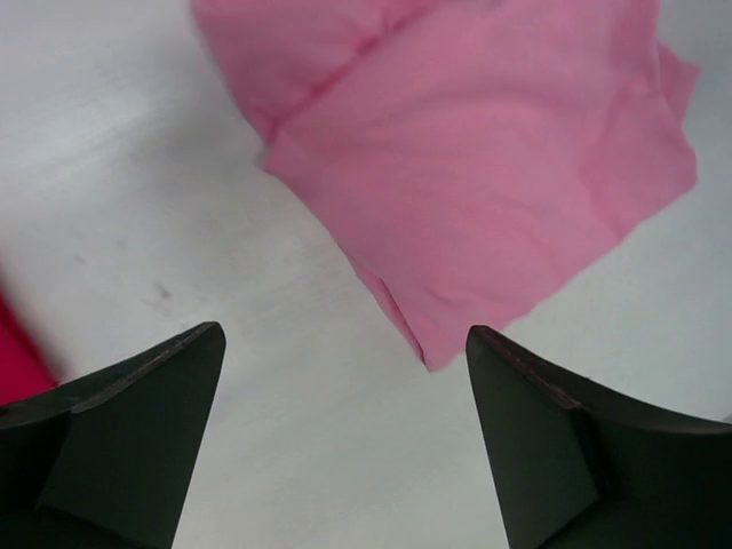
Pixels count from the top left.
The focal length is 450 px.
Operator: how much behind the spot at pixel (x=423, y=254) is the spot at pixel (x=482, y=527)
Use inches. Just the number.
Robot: 5
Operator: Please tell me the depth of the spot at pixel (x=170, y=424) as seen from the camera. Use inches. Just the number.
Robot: 4
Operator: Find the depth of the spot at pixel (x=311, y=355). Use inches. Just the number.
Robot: 11
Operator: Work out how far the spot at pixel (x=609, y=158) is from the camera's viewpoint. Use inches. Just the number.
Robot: 11
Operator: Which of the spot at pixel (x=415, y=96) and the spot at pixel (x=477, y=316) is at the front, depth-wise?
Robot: spot at pixel (x=415, y=96)
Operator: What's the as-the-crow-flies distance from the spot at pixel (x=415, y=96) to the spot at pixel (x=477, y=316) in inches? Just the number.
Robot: 6
